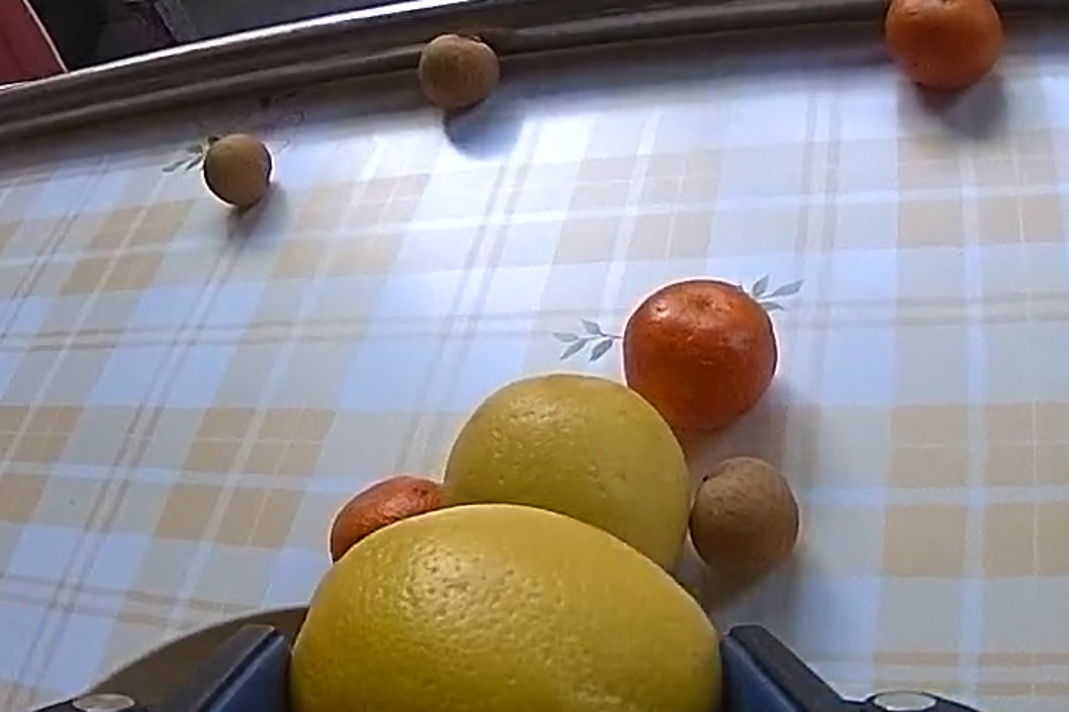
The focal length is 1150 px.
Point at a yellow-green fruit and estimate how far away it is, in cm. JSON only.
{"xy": [500, 682], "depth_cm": 11.3}
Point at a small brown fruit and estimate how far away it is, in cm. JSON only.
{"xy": [236, 169], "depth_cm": 41.2}
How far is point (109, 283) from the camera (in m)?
0.426
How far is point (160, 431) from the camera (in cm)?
36.0
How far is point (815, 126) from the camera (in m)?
0.347
